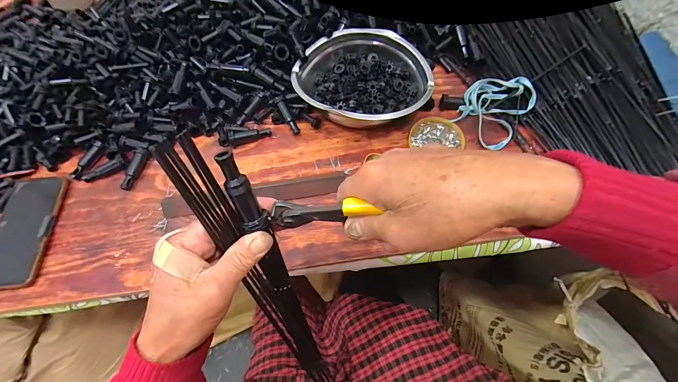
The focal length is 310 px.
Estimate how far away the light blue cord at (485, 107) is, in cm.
48.9
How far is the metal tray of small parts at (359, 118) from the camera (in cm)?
50.5
